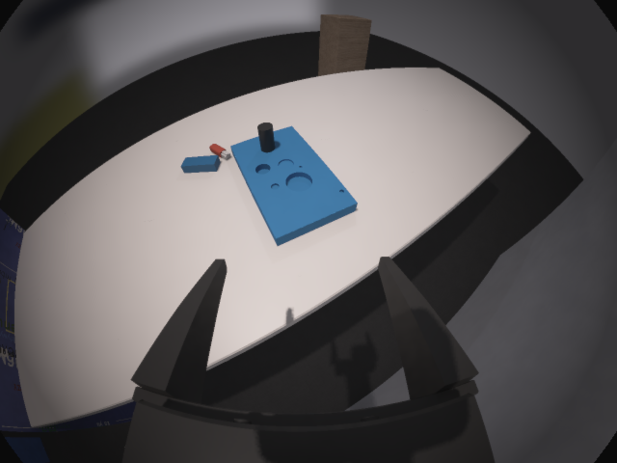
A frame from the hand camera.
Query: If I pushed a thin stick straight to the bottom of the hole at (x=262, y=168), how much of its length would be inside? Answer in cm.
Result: 1.1 cm
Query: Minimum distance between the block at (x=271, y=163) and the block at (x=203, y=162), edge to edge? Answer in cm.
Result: 2.6 cm
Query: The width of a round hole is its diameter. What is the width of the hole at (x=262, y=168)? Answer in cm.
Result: 2.4 cm
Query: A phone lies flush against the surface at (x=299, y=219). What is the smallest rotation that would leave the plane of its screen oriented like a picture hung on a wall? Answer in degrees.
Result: 90°
